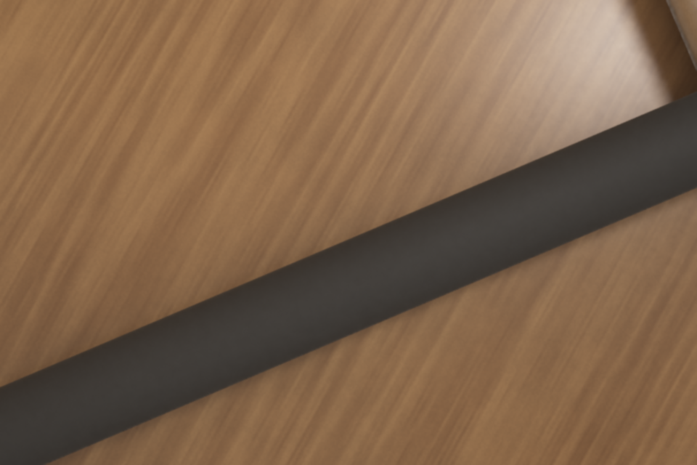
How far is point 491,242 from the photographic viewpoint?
0.654 feet

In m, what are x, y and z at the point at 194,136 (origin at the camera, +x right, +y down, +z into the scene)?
(-0.046, -0.029, 0.225)

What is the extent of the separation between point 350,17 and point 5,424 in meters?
0.150

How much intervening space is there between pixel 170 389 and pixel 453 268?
0.082 m

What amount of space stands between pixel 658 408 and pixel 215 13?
17.8cm

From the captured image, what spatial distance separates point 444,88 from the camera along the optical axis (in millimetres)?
225

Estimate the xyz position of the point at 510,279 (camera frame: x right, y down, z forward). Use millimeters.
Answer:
(48, 14, 225)

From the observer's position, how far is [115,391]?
19.9cm

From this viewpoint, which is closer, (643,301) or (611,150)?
(611,150)

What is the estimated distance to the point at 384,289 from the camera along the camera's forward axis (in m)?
0.199

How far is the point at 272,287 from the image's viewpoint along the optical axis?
0.203 metres

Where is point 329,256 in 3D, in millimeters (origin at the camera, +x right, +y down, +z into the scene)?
(-5, 7, 205)

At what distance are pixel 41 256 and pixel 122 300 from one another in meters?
0.028

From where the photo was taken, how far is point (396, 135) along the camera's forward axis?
0.225 meters

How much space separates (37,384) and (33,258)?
0.135 ft

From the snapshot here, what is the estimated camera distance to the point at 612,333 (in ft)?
0.736

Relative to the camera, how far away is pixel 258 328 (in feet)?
0.653

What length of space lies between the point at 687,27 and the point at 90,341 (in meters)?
0.195

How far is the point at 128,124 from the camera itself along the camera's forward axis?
225mm

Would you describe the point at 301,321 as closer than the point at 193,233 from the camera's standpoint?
Yes

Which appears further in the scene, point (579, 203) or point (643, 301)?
point (643, 301)
